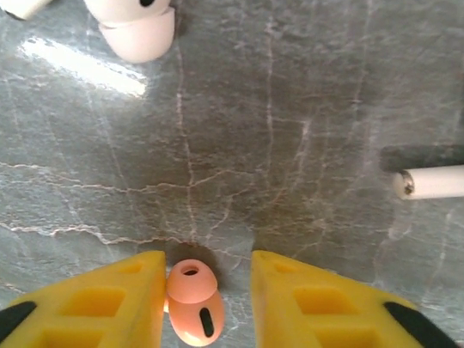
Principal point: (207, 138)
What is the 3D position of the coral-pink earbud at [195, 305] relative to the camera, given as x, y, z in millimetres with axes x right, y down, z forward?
(-3, 44, 88)

